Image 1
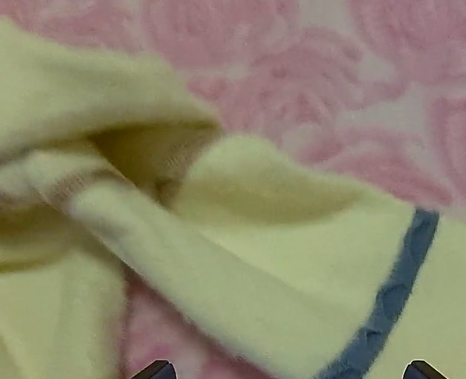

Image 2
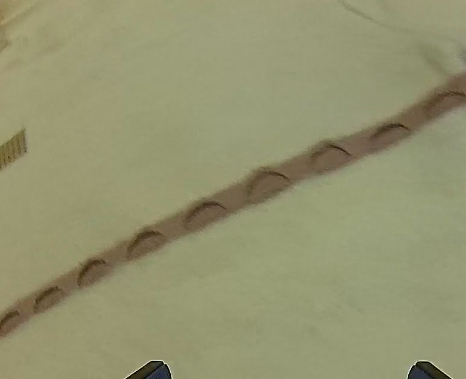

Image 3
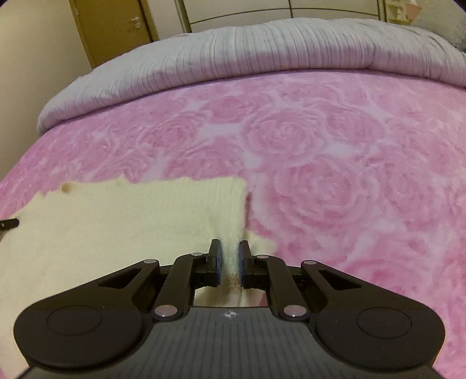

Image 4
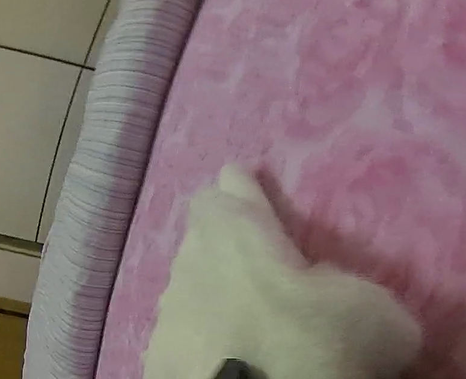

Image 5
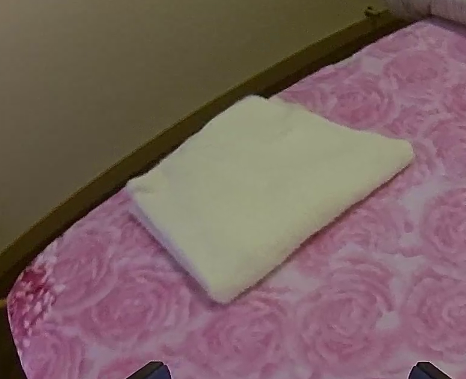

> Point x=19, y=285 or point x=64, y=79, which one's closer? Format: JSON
{"answer": "point x=19, y=285"}
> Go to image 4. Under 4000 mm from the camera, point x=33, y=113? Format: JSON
{"answer": true}
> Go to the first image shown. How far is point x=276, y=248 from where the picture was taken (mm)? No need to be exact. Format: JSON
{"answer_mm": 195}
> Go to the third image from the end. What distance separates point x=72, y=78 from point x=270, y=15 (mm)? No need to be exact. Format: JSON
{"answer_mm": 1924}
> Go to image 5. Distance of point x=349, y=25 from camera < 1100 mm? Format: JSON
{"answer": false}
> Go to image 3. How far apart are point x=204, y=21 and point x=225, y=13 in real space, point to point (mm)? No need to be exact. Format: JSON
{"answer_mm": 189}
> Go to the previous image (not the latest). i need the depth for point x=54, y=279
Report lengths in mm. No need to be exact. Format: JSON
{"answer_mm": 948}
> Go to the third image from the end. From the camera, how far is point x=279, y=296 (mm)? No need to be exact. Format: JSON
{"answer_mm": 65}
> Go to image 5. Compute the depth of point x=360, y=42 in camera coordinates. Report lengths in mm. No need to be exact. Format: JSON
{"answer_mm": 1921}
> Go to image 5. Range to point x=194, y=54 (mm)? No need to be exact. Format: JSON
{"answer_mm": 1606}
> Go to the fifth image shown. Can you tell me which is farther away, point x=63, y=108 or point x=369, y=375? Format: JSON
{"answer": "point x=63, y=108"}
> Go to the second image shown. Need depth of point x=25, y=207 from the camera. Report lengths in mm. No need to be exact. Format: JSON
{"answer_mm": 271}
